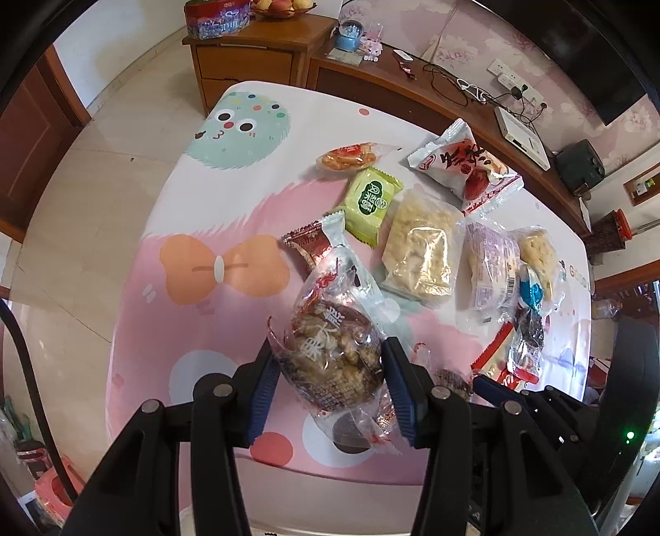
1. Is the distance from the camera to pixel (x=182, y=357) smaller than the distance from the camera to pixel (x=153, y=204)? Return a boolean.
True
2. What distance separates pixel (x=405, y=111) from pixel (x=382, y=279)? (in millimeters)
942 mm
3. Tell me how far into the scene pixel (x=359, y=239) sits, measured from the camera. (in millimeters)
207 mm
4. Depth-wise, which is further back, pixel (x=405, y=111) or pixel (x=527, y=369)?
Pixel (x=405, y=111)
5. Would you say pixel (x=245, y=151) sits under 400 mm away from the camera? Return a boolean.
True
